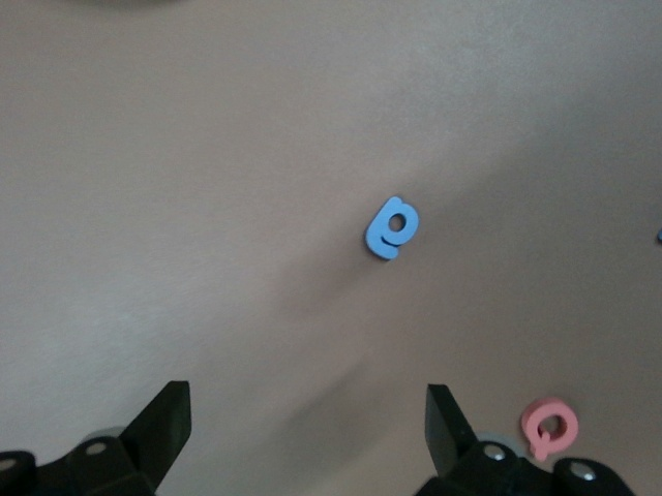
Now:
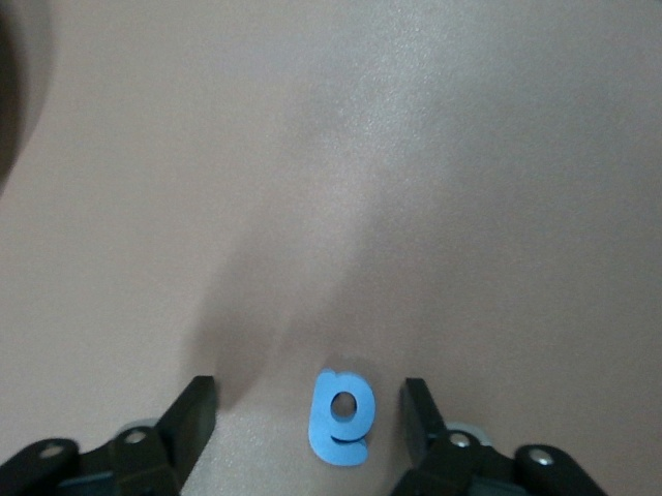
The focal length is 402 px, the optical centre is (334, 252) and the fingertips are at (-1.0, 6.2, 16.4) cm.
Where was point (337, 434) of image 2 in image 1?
[387, 235]
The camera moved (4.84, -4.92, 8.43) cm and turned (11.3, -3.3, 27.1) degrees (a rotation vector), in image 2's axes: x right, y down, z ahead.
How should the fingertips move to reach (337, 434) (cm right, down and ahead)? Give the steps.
Same point in image 1: (387, 235)
Lens distortion: small
With the camera's turn undone = (387, 235) rotated by (-11.3, 3.3, -27.1) degrees = (415, 284)
Shift in y = 284 - 434 = -150 px
Pixels from centre = 284 - 252 = 32 px
Depth = (focal length * move down - pixels from centre * move ahead) / shift = (402 * (-4.92) - 32 * 8.43) / (-150) = (-1977.84 - 269.76) / (-150) = -2247.6 / (-150) = 15.0 cm
Right of the camera = (x - centre x) * depth / focal length = (337 - 334) * 15.0 / 402 = 0.1 cm
Down from the camera = (y - centre y) * depth / focal length = (434 - 252) * 15.0 / 402 = 6.8 cm
Offset = (right, down, depth) - fingertips = (0.1, 6.8, 15.0) - (-1.0, 6.2, 16.4) = (1.1, 0.6, -1.4) cm
Between the fingers? yes
